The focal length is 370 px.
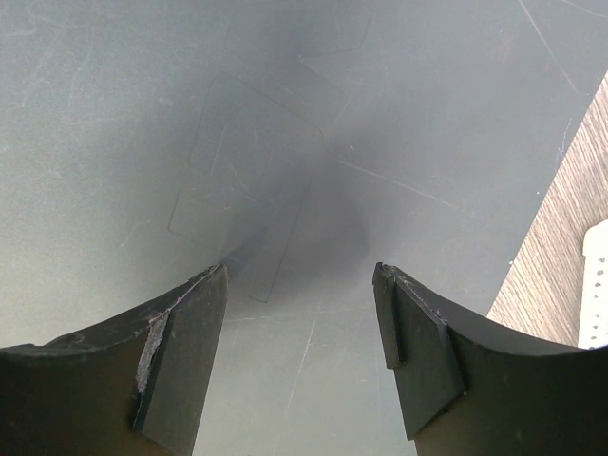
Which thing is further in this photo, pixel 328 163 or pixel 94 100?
pixel 328 163

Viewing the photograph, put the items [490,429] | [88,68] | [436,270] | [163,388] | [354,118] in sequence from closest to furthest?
[490,429]
[163,388]
[88,68]
[354,118]
[436,270]

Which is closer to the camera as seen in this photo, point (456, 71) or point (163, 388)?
point (163, 388)

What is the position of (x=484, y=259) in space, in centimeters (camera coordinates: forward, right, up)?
(18.5, 9.0, -1.6)

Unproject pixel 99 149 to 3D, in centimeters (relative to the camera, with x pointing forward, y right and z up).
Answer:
(12.7, -7.1, 2.7)

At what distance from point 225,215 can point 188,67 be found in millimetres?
54

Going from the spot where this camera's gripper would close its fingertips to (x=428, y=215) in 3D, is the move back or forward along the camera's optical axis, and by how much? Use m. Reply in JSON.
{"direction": "forward", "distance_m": 0.020}

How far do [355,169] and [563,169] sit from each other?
16.7cm

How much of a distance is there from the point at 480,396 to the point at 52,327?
15.0cm

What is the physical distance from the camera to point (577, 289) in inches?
10.63

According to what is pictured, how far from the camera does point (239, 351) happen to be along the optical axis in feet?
0.541

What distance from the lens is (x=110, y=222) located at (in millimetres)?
135

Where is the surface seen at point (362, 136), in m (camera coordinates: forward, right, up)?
(0.150, 0.023, 0.037)

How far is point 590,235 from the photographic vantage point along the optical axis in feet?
0.840

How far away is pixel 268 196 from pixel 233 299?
47mm

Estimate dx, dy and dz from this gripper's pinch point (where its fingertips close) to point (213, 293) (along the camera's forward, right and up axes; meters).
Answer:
(-0.018, -0.030, -0.005)

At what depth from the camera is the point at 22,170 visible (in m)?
0.123

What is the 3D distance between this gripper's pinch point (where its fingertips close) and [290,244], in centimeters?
1.3

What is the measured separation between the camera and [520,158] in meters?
0.173

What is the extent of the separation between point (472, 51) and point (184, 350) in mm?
155

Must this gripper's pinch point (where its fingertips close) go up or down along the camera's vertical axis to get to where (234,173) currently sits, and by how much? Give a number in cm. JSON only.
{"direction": "up", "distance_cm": 3.9}

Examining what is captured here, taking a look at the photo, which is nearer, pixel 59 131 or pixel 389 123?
pixel 59 131

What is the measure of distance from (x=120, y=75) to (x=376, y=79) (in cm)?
9.2

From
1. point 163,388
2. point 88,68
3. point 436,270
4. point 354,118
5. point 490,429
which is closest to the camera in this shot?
point 490,429

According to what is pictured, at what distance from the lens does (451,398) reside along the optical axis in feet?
0.245

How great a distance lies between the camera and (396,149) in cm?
15.6

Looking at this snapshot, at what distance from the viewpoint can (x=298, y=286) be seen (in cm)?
16.3
